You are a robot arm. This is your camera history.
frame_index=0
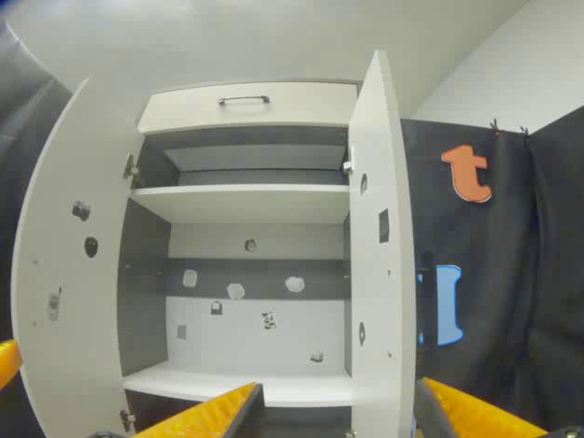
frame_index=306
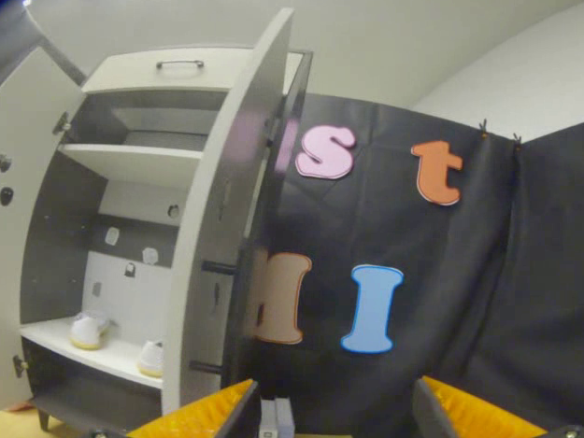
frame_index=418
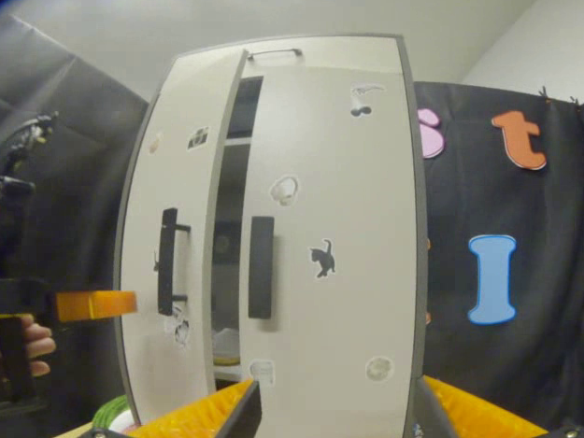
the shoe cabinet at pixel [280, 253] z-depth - 44.1cm
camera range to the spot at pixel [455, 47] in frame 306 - 148.2cm
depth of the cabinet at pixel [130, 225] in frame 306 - 77.0cm
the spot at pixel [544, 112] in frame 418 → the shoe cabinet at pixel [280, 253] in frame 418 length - 123.1cm
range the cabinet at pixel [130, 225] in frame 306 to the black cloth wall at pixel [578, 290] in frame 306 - 130.3cm
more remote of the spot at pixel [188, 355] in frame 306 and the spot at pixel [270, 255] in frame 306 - the spot at pixel [270, 255] in frame 306
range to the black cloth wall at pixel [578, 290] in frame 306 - 53.0cm
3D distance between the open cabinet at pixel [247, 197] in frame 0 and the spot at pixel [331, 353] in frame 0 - 52.3cm
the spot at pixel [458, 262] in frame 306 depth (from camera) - 89.6cm
